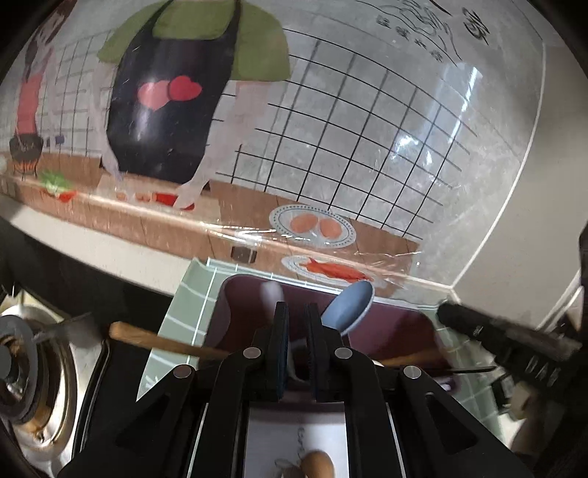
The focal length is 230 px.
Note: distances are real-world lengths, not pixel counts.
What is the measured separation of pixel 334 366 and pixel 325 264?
23.9cm

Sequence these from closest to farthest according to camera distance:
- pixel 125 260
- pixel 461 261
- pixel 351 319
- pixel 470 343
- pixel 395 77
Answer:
pixel 351 319
pixel 395 77
pixel 125 260
pixel 470 343
pixel 461 261

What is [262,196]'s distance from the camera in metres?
0.263

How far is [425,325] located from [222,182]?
266 mm

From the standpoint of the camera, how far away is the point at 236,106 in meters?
0.200

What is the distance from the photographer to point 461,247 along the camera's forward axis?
1.044 ft

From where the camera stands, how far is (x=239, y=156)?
23.4 cm

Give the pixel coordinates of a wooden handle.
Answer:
(165, 342)

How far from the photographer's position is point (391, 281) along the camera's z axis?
13.23 inches

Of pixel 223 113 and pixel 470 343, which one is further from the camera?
pixel 470 343

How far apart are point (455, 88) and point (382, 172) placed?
0.166 metres

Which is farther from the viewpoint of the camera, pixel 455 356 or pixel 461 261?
pixel 461 261

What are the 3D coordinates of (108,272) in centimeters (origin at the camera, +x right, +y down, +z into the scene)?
(-23.8, 3.0, 21.4)

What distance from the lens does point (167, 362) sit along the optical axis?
16.5cm

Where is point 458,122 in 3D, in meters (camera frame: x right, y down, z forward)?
(0.214, -0.165, 0.204)

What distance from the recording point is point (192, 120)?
20.4cm

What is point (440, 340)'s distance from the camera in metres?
0.162

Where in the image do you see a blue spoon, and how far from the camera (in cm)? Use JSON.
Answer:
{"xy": [347, 305], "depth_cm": 15.7}

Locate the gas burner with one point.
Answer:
(21, 364)

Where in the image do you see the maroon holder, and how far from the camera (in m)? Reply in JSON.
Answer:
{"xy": [242, 312], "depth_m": 0.138}

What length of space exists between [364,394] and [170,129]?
28.8cm
